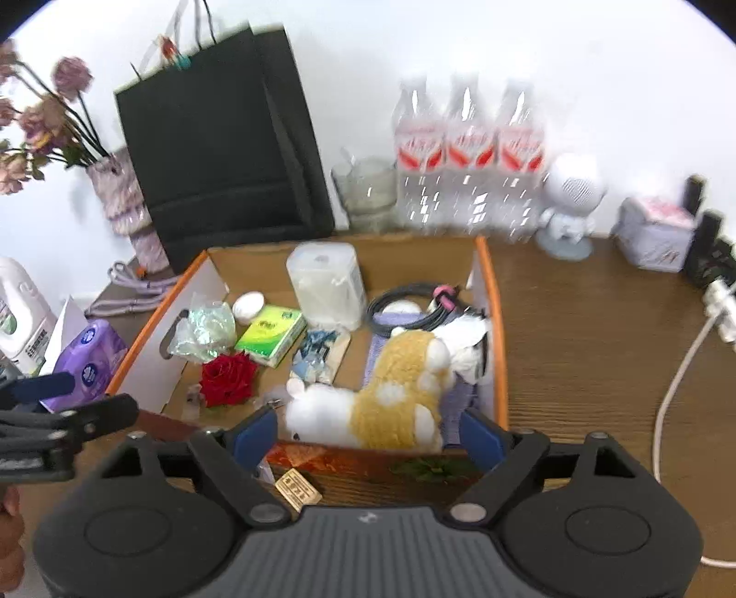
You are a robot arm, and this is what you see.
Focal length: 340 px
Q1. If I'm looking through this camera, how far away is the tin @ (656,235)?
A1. Around 32.3 centimeters.

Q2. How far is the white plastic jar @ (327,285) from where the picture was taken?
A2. About 31.3 centimeters.

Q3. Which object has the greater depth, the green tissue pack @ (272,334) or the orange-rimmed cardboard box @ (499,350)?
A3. The green tissue pack is farther.

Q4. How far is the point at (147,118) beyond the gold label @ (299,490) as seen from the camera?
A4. About 8.0 centimeters.

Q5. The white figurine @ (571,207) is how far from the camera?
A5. Approximately 35.5 centimeters.

